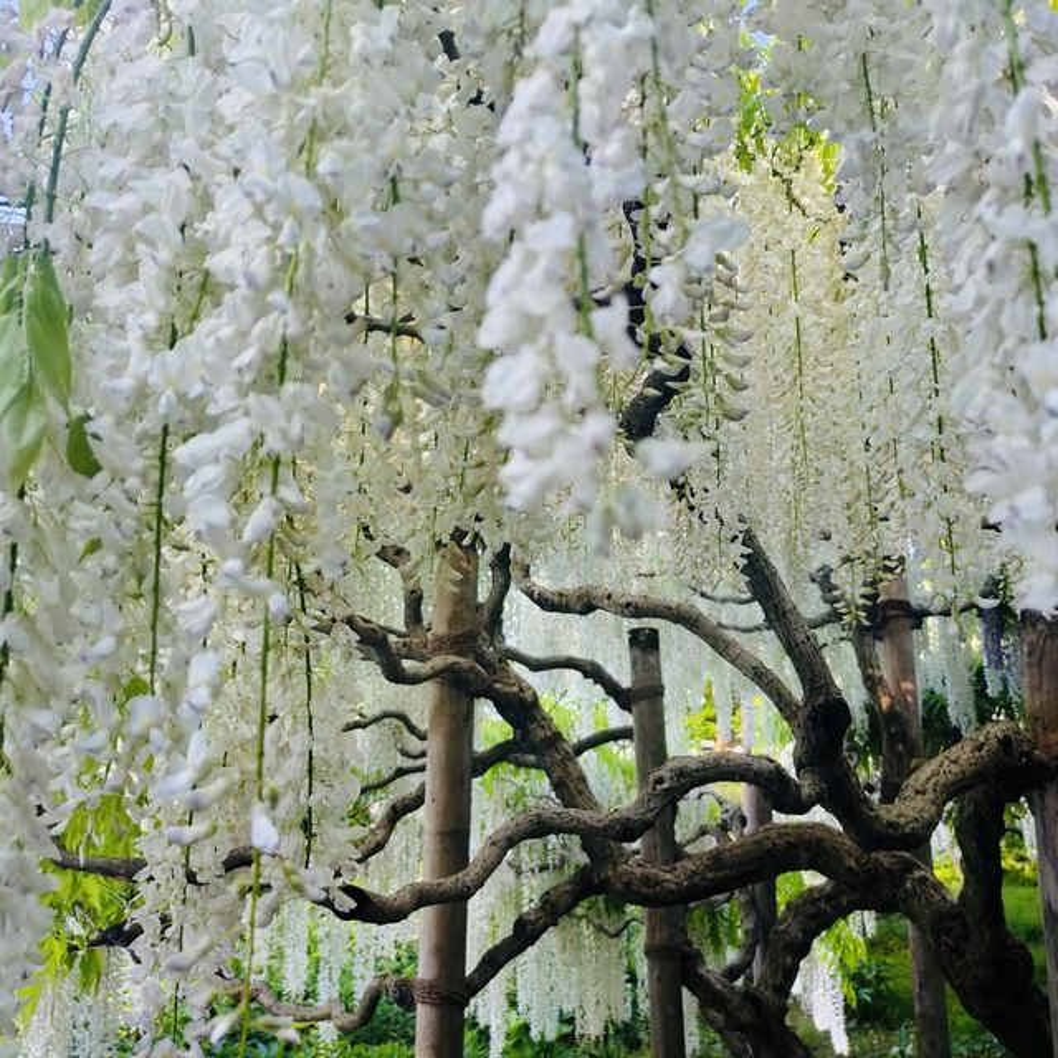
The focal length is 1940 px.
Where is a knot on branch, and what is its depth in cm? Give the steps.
Location: (822, 731)
Edges: (807, 766), (837, 696)
Size in the image = √((837 − 807)² + (766 − 696)²) = 76 px
Physical size ≈ 18.9 cm
Depth = focal length × physical size / size in the image = 1940 × 18.9 / 76 = 482.4 cm
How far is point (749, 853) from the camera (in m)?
4.955
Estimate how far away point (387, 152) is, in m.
3.074
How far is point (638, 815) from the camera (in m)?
4.723
